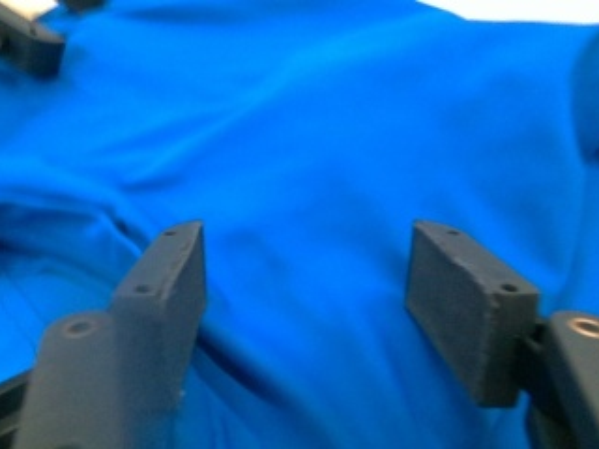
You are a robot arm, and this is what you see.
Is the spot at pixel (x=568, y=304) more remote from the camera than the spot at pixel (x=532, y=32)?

no

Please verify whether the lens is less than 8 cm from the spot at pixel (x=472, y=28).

no

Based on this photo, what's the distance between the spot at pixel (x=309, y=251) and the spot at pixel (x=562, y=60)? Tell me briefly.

About 8.9 cm apart.

